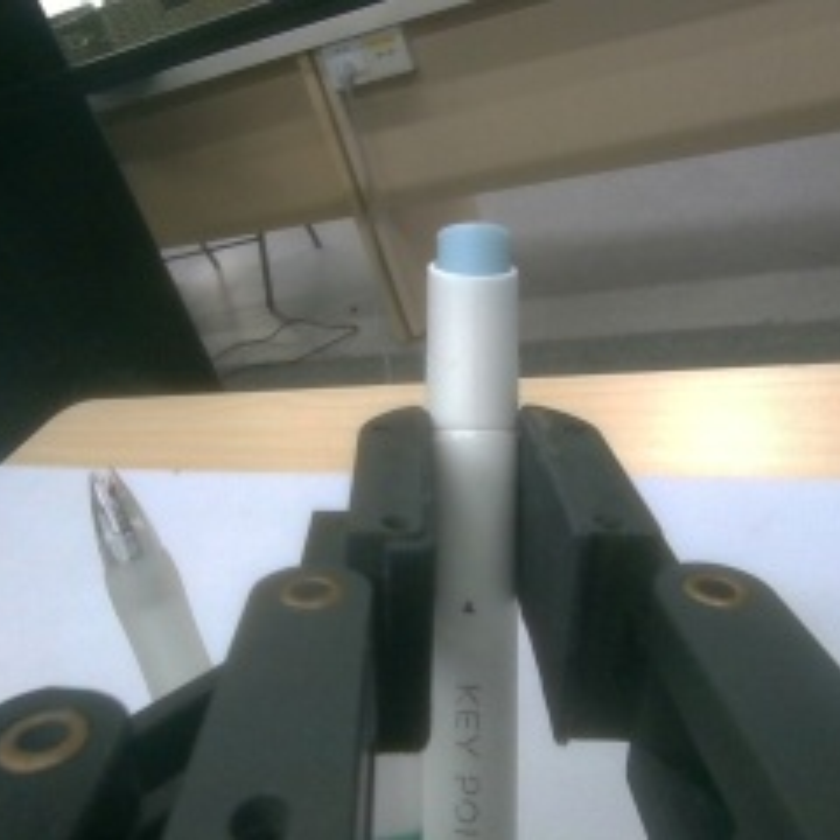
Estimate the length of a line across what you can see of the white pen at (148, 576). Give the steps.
Physical span ~ 1.1 cm
Endpoints: (111, 590), (177, 567)
Span in pixels = sqrt((177 - 111)**2 + (590 - 567)**2) = 70 px
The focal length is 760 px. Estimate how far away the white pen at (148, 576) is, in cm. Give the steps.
Depth = focal length * physical span / span in pixels = 760 * 1.1 / 70 = 11.9 cm
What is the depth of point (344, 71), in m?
1.417
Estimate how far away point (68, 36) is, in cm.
123.6
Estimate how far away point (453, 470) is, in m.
0.088
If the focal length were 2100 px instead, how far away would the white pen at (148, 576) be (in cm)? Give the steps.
Depth = focal length * physical span / span in pixels = 2100 * 1.1 / 70 = 33.0 cm
